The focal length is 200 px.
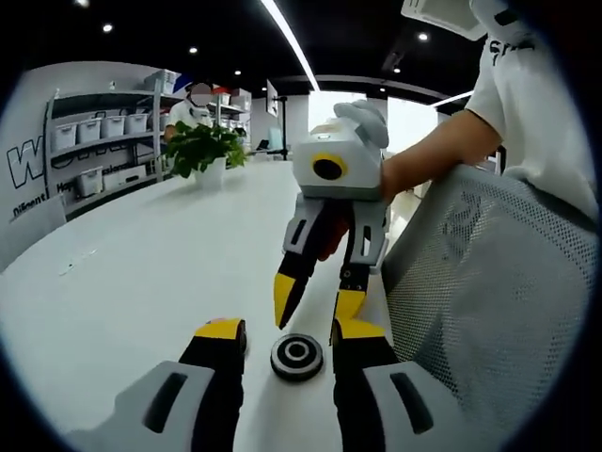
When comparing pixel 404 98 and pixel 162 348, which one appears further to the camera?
pixel 404 98

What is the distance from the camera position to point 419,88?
136.05 inches

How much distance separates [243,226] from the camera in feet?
1.349

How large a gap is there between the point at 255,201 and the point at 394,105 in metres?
6.139

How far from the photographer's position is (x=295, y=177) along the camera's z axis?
0.171m

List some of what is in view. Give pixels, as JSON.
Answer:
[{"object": "wall lettering", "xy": [23, 163]}]

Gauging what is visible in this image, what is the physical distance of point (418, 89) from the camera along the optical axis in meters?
3.586

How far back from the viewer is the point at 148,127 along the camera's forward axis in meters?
1.792

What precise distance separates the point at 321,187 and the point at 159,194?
85.1cm

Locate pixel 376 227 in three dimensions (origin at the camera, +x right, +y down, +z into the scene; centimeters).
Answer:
(6.7, -0.2, 15.9)

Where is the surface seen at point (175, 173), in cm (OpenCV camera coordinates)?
(-51.1, -23.7, 70.0)

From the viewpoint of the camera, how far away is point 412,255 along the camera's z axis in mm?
241

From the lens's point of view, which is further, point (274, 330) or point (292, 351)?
point (274, 330)

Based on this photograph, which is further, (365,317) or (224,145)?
(224,145)

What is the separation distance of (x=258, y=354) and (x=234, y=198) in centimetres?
53.9

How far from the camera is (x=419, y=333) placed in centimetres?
16.1

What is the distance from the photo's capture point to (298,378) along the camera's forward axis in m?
0.126

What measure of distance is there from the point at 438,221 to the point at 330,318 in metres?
0.184
